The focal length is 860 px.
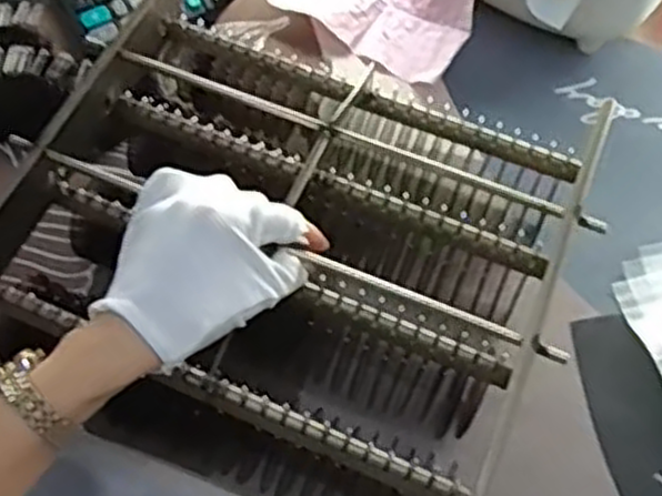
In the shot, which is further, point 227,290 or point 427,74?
point 427,74

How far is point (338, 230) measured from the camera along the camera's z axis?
56.0 centimetres

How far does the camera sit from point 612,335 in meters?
0.577

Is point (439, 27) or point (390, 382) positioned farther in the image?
point (439, 27)

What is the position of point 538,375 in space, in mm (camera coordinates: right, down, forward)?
(131, 81, 553)

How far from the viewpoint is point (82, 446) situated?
50.2 cm

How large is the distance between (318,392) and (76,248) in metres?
0.191

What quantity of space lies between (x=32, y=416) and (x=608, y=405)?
351 mm

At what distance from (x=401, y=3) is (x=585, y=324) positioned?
313mm

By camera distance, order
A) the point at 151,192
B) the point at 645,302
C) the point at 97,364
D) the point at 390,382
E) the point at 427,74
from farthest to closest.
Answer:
the point at 427,74 → the point at 645,302 → the point at 390,382 → the point at 151,192 → the point at 97,364

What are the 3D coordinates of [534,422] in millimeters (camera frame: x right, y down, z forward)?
(127, 109, 547)

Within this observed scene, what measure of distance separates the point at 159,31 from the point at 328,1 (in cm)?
17.6

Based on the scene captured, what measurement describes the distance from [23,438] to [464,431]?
0.254 metres

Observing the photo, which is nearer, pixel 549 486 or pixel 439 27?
pixel 549 486

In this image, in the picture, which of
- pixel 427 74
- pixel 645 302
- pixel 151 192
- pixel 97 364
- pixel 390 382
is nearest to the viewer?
pixel 97 364

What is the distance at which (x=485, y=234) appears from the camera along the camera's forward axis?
1.733 ft

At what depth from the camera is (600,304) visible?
591mm

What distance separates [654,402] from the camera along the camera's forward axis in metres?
0.552

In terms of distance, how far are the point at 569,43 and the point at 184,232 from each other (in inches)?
17.41

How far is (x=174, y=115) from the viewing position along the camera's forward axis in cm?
55.4

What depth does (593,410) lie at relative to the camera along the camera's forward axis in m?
0.547

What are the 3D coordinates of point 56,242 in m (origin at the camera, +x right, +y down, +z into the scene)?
(-0.185, -0.004, 0.570)

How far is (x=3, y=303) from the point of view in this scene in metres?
0.486
